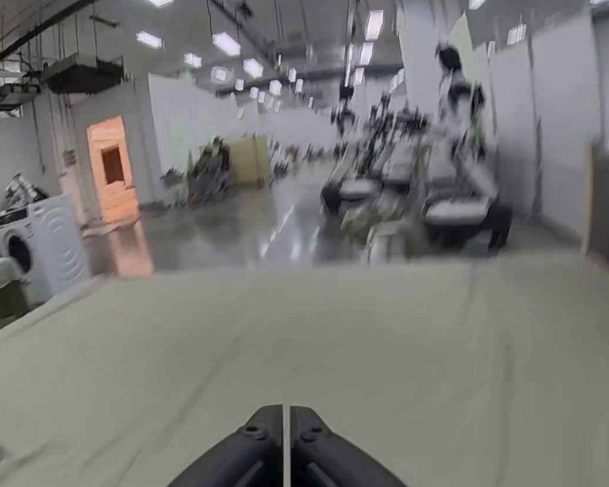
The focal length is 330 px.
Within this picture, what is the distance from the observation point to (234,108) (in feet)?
23.003

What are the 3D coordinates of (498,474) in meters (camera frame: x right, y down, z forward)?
(0.245, 0.273, 0.295)

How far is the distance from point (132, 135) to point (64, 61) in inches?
89.70

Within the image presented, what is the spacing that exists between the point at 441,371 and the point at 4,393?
0.893 m

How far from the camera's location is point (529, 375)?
450 mm

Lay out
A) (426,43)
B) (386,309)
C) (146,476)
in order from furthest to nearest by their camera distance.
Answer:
(426,43) → (386,309) → (146,476)

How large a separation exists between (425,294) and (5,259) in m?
2.254

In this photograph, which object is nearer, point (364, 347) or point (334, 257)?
point (364, 347)

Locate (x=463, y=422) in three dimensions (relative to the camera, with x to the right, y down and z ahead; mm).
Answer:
(230, 246, 391)

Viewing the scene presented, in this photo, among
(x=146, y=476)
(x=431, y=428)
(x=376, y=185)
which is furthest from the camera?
(x=376, y=185)

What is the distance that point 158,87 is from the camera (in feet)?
21.117

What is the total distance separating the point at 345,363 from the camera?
56.5cm

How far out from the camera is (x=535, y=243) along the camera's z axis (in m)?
2.349

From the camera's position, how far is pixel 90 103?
619.1 centimetres

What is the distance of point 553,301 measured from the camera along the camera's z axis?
2.160 ft

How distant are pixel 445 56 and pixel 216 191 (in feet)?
18.492

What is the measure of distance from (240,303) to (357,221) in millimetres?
897

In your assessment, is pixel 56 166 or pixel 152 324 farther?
pixel 56 166

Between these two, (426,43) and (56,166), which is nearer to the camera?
(426,43)

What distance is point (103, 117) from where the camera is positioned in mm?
6312

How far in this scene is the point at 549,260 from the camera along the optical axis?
35.29 inches

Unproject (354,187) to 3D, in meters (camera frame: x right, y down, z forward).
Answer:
(0.591, -0.661, 3.878)

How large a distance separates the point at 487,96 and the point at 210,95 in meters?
5.755
